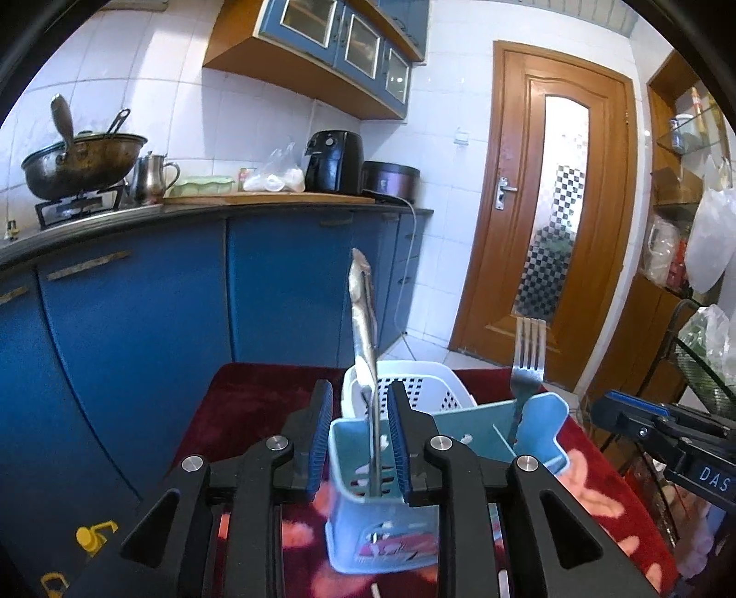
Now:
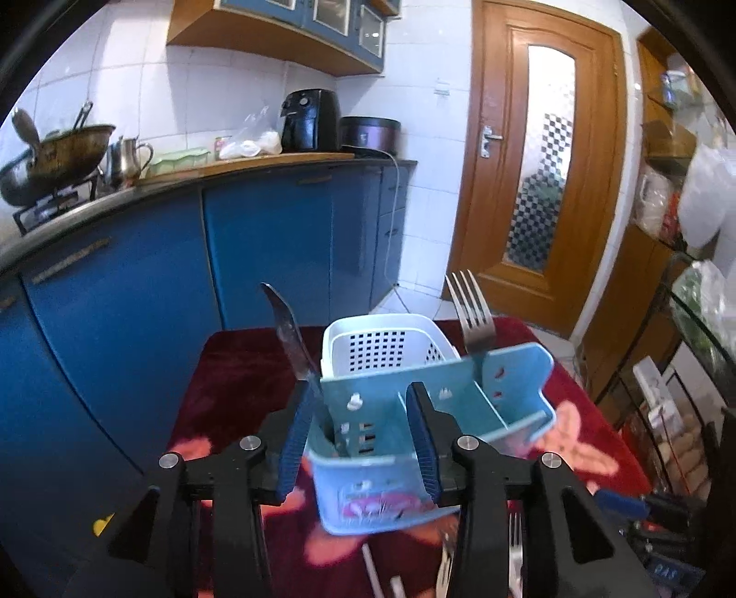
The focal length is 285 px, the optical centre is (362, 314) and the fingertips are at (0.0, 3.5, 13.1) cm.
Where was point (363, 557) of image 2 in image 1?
[372, 594]
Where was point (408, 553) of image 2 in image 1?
[416, 592]
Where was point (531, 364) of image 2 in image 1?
[545, 412]
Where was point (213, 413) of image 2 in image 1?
[221, 445]
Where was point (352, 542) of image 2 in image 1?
[361, 581]
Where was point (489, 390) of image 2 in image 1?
[506, 437]
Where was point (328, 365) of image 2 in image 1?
[349, 406]
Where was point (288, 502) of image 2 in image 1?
[296, 539]
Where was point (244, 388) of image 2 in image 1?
[257, 420]
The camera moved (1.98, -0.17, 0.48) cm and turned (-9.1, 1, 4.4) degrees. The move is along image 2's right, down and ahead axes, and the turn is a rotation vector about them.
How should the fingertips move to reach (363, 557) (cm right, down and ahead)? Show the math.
In image 1: (372, 594)
Lens distortion: too large to triangulate
Depth by eye ≈ 16.9 cm
Right of the camera ≈ 0.1 cm
Down from the camera ≈ 19.7 cm
Offset = (right, down, depth) - fingertips = (0.1, 19.7, 16.9) - (0.0, 3.5, 13.1) = (0.1, 16.2, 3.8) cm
Is that point where the fingertips would close? no
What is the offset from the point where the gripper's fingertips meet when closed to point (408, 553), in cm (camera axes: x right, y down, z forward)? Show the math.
In image 1: (416, 592)
Lens distortion: too large to triangulate
Depth by eye ≈ 17.2 cm
Right of the camera ≈ 3.8 cm
Down from the camera ≈ 19.8 cm
Offset = (right, down, depth) - fingertips = (3.8, 19.8, 17.2) - (0.0, 3.5, 13.1) = (3.8, 16.3, 4.1) cm
Is that point where the fingertips would close? no
